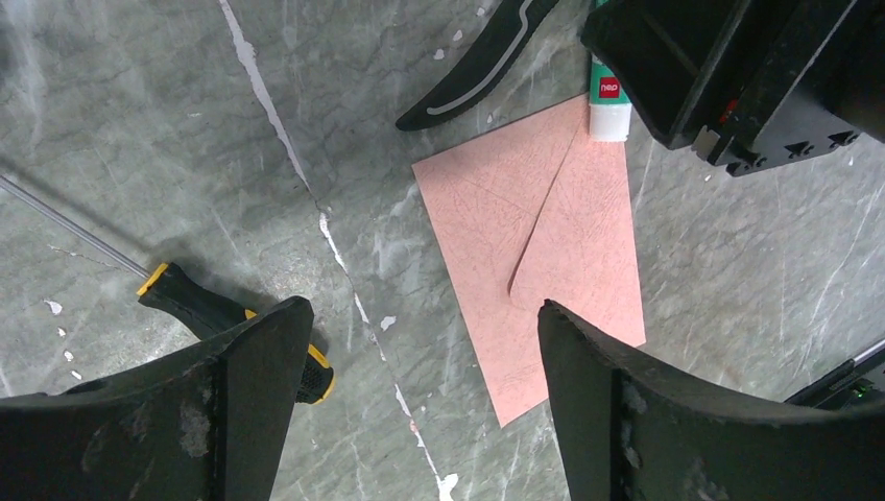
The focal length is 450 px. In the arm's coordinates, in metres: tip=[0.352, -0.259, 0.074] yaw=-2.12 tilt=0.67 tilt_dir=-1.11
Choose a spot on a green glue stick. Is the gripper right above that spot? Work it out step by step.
Green glue stick: pixel (610, 101)
Spot straight below the gripper: (376, 250)
Offset right in the image ~ 0.106 m
Offset up in the image ~ 0.064 m
Image right, in the arm's axes = (cos(yaw), sin(yaw)) = (cos(-2.12), sin(-2.12)) = (-0.522, -0.853)
Image up, in the arm's axes = (-sin(yaw), cos(yaw)) = (0.853, -0.522)
Move = offset right * image right + offset up * image up = 0.106 * (-0.522, -0.853) + 0.064 * (0.853, -0.522) = (-0.001, -0.124) m
Goal = tip + move = (0.352, -0.259) + (-0.001, -0.124) = (0.351, -0.383) m
Distance to move = sqrt((-0.001)**2 + (-0.124)**2) = 0.124 m
Lined up (within 0.02 m)? 0.124 >= 0.02, so no
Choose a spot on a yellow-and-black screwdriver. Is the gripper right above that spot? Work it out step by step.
Yellow-and-black screwdriver: pixel (204, 310)
Spot straight below the gripper: (376, 250)
Offset right in the image ~ -0.070 m
Offset up in the image ~ -0.010 m
Image right, in the arm's axes = (cos(yaw), sin(yaw)) = (cos(-2.12), sin(-2.12)) = (-0.522, -0.853)
Image up, in the arm's axes = (-sin(yaw), cos(yaw)) = (0.853, -0.522)
Move = offset right * image right + offset up * image up = -0.070 * (-0.522, -0.853) + (-0.010) * (0.853, -0.522) = (0.028, 0.065) m
Goal = tip + move = (0.352, -0.259) + (0.028, 0.065) = (0.380, -0.194) m
Distance to move = sqrt(0.028**2 + 0.065**2) = 0.071 m
Lined up (within 0.02 m)? 0.071 >= 0.02, so no
